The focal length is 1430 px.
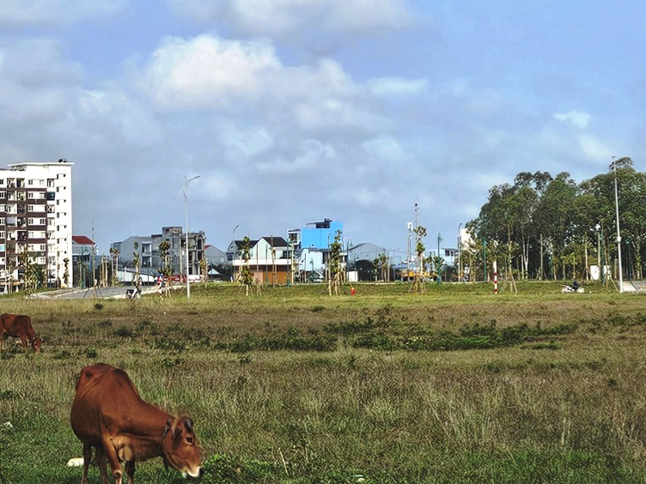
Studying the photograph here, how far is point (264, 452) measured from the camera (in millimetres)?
19411

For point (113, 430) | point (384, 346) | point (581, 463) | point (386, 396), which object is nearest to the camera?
point (113, 430)

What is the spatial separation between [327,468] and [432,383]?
439 inches

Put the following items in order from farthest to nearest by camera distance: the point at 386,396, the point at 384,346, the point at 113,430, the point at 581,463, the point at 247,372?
the point at 384,346
the point at 247,372
the point at 386,396
the point at 581,463
the point at 113,430

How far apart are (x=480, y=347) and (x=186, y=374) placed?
15642mm

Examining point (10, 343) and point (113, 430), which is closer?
point (113, 430)

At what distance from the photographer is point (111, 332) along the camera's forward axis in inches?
2278

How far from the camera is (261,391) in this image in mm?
27027

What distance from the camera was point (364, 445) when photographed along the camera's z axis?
2000 centimetres

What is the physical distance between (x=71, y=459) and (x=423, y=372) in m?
15.5

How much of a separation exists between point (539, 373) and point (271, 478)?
1682 cm

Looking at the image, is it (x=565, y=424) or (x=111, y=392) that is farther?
(x=565, y=424)

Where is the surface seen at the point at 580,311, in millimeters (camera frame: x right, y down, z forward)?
(13182, 3527, 76365)

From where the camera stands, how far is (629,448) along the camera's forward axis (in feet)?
64.8

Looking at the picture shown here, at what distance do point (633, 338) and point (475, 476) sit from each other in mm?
32475

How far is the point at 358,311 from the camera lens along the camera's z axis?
261 ft

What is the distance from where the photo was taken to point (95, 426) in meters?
15.8

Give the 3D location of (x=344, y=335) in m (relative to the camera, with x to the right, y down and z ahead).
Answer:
(0.71, 3.38, 52.14)

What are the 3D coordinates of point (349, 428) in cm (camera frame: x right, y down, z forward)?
(37, 281, 2190)

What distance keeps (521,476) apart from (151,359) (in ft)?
72.3

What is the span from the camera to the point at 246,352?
4311 centimetres

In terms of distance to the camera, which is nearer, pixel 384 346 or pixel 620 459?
pixel 620 459

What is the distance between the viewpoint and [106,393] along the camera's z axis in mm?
15968
